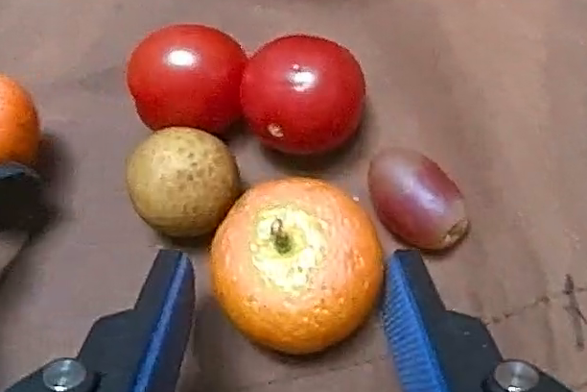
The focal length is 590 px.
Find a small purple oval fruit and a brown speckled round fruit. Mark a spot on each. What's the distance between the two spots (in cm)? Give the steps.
Small purple oval fruit: pixel (416, 199), depth ~ 12.6 cm
Brown speckled round fruit: pixel (180, 179), depth ~ 13.6 cm
Difference across the image ~ 5.3 cm
Depth difference = 13.6 - 12.6 = 1.0 cm
Total distance = sqrt(difference across the image**2 + depth difference**2) = sqrt(5.3**2 + 1.0**2) = 5.4 cm
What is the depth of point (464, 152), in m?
0.138
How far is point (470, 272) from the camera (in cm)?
12.4
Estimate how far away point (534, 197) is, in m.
0.125
